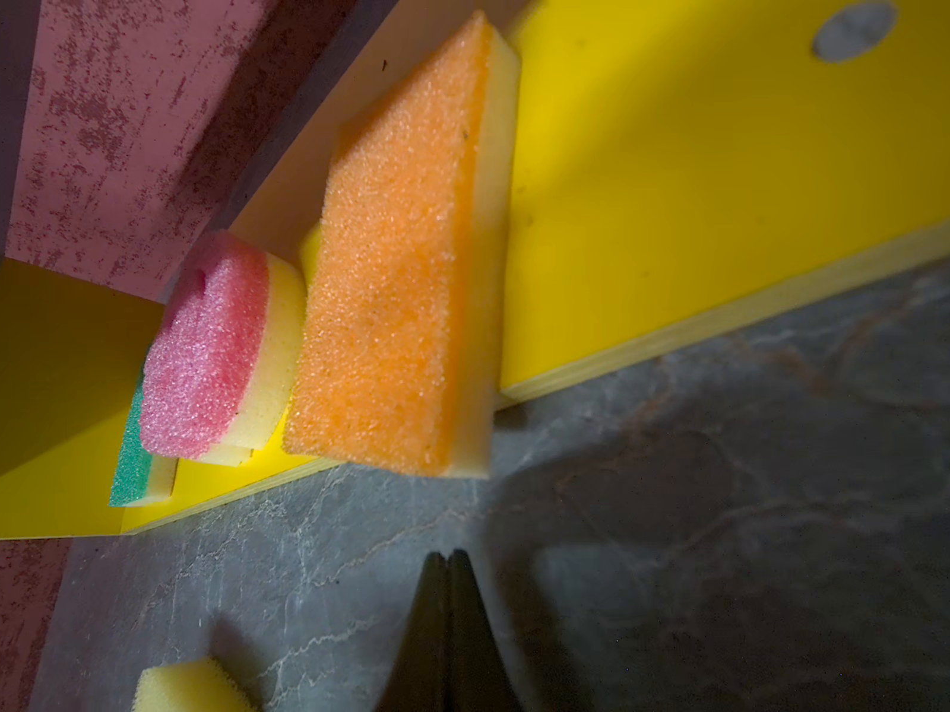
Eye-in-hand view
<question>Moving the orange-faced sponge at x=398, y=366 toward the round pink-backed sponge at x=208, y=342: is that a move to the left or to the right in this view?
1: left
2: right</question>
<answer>1: left</answer>
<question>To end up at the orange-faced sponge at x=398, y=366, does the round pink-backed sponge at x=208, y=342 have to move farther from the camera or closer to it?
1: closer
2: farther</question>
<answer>1: closer</answer>
